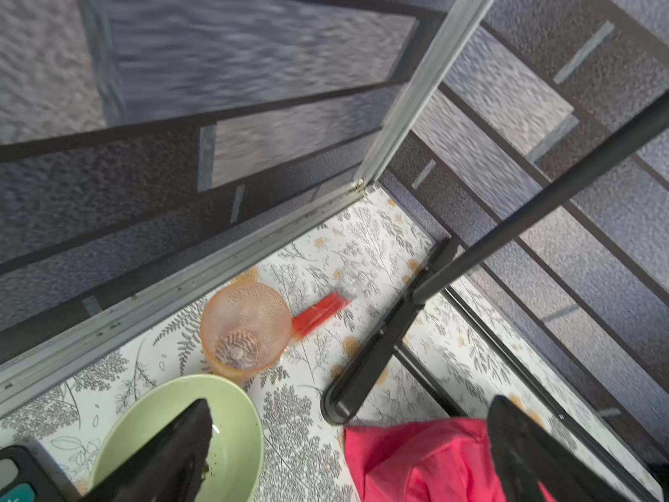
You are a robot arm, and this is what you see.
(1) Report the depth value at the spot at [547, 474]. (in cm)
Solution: 6.2
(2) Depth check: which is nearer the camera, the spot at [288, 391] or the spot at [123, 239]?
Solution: spot at [123, 239]
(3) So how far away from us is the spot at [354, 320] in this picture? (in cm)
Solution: 41.0
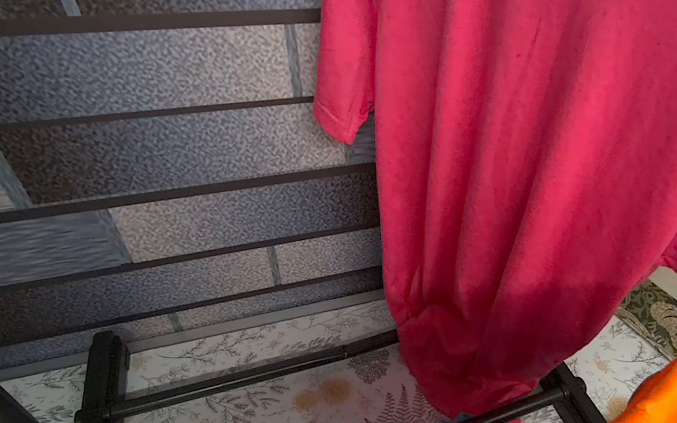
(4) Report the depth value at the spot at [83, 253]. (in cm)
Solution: 59.0
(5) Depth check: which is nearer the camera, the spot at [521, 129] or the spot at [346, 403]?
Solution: spot at [521, 129]
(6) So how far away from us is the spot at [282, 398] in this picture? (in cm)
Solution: 56.5
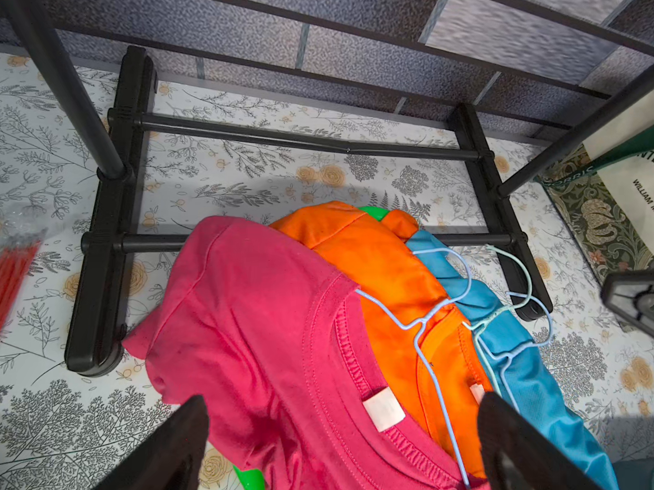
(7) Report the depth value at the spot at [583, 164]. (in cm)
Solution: 53.2
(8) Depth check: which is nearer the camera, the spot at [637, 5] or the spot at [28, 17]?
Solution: spot at [28, 17]
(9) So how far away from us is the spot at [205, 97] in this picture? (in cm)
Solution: 46.3
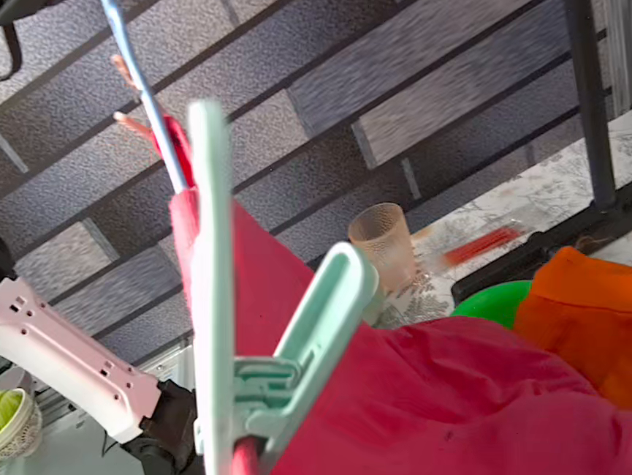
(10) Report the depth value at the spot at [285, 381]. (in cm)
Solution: 10.9
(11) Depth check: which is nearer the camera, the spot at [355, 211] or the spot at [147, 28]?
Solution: spot at [147, 28]
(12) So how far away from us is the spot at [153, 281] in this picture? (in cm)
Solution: 79.3
